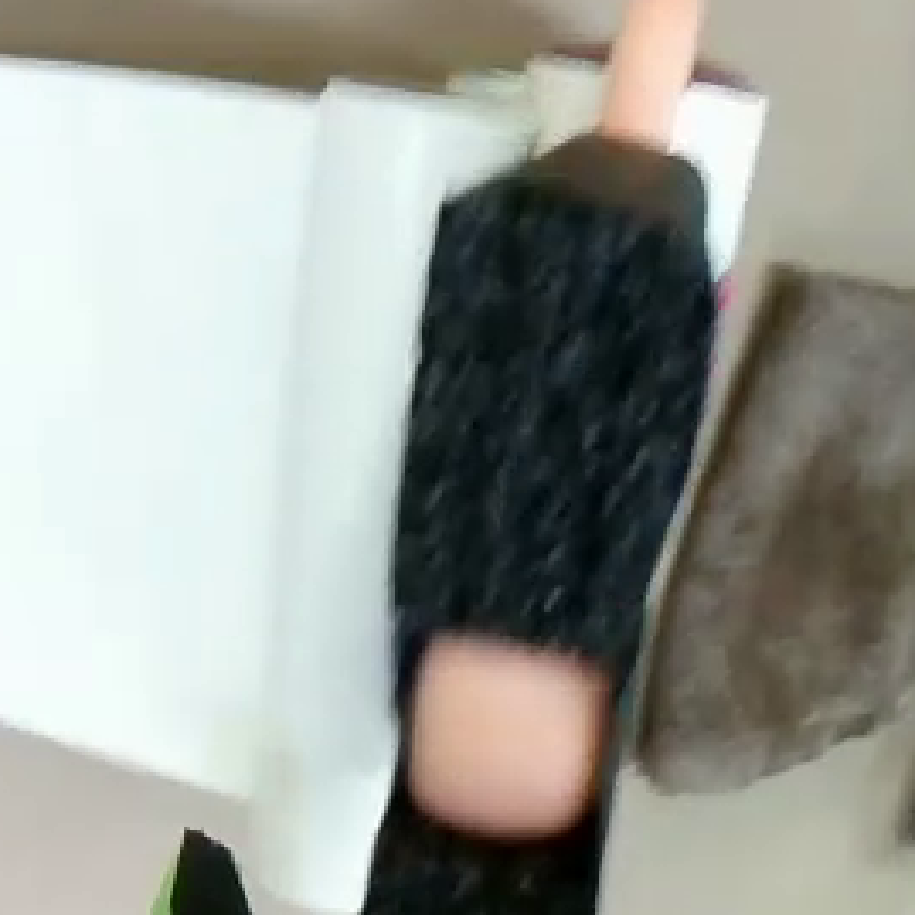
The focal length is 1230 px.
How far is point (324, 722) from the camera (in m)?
0.155
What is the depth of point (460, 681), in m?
0.091
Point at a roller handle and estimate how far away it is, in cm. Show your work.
Pixel: (651, 59)
Edge pixels: (614, 46), (697, 67)
Apparent size = sqrt((697 - 614)^2 + (67 - 46)^2) = 86 px
True size: about 1.3 cm
Depth = focal length * true size / apparent size = 1230 * 1.3 / 86 = 18.6 cm
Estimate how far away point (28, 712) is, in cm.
18.1
